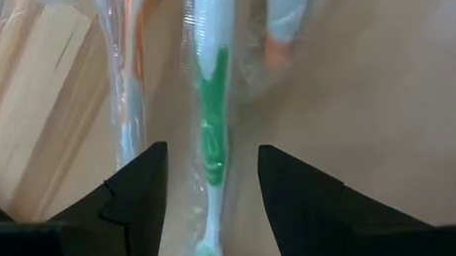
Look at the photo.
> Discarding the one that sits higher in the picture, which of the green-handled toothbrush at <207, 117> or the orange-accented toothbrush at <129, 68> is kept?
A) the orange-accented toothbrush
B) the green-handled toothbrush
B) the green-handled toothbrush
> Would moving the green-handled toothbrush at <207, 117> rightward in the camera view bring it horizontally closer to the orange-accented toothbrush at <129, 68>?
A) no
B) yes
A) no
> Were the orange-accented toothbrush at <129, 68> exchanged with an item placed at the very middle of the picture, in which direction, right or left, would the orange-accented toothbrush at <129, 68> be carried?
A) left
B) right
B) right
